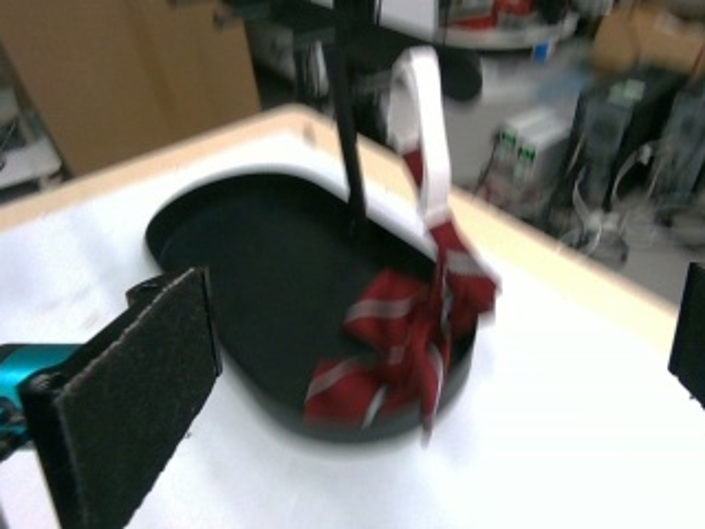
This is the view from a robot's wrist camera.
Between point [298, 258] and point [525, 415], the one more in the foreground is point [525, 415].
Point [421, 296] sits 33.7 cm from the camera.
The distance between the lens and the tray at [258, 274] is 38.5 cm.
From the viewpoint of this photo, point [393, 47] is 21.4 cm away.
